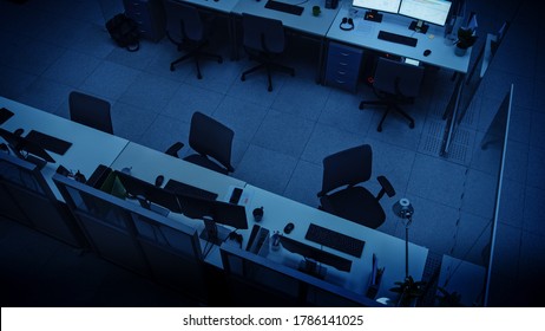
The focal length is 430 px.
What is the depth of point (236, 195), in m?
3.463
